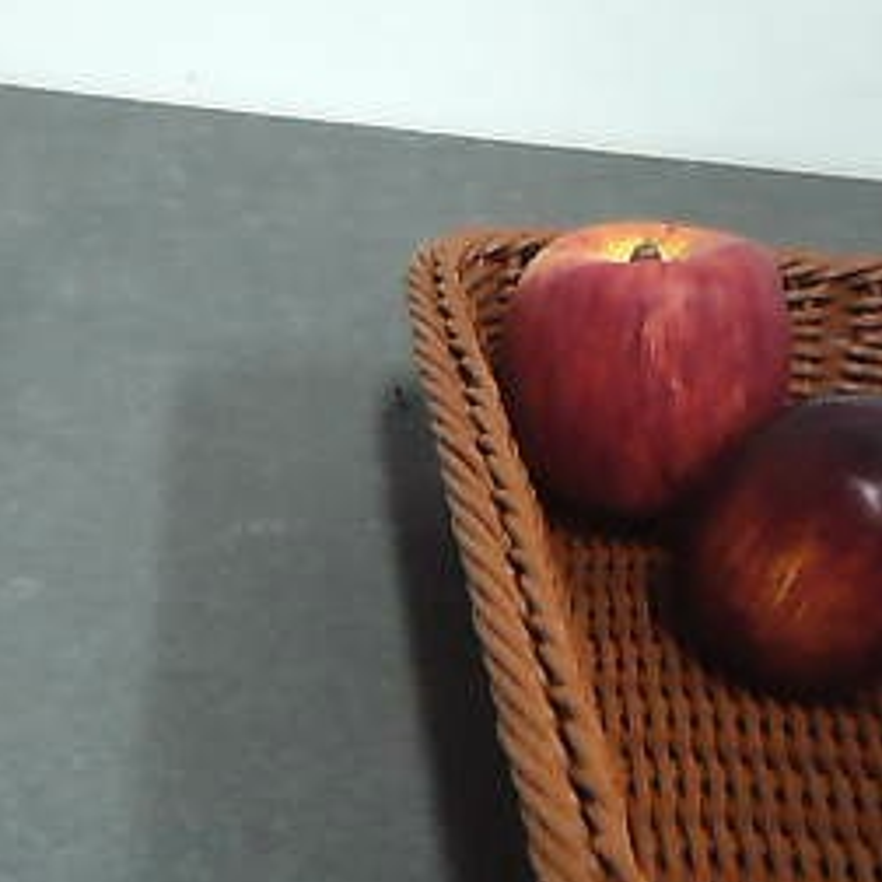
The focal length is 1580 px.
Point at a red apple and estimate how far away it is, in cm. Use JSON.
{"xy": [645, 344], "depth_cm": 36.0}
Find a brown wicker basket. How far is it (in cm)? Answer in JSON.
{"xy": [729, 838], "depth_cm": 30.2}
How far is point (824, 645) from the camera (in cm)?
32.4
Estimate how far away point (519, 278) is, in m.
0.421
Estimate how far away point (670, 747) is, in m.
0.325
